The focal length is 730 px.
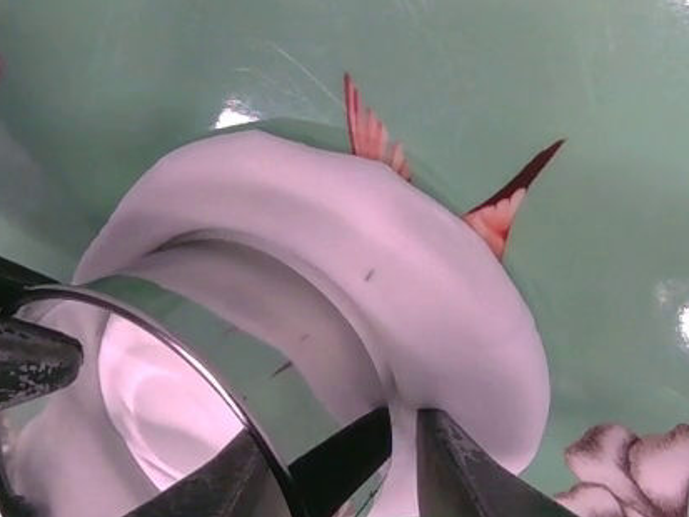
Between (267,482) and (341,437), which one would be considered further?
(341,437)

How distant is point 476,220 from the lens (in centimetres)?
14.0

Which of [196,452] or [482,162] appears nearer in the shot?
[482,162]

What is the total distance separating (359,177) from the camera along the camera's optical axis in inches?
5.47

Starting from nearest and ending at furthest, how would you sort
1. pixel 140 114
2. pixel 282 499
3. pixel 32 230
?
pixel 282 499
pixel 140 114
pixel 32 230

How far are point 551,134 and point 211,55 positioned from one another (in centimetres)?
6.5

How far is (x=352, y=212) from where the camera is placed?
0.139 meters

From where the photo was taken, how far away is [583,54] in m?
0.123

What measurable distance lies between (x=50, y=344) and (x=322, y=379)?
53mm

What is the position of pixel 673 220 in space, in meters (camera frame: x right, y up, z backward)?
(0.060, 0.007, -0.130)

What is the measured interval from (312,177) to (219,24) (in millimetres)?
33

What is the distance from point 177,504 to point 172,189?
77 millimetres

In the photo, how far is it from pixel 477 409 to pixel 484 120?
0.195 feet

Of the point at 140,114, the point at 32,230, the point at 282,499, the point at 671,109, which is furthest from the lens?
the point at 32,230

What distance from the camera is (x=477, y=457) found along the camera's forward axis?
0.112 m

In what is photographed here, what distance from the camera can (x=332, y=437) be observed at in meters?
0.129

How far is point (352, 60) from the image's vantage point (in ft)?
0.440

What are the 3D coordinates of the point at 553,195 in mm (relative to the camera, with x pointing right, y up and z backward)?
(39, 11, -134)

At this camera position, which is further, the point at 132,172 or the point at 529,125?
the point at 132,172

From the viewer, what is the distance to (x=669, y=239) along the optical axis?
0.432 feet

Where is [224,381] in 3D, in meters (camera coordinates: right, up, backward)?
(-0.020, -0.020, -0.119)

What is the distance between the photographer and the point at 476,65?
0.421 ft

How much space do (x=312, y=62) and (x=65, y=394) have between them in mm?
99
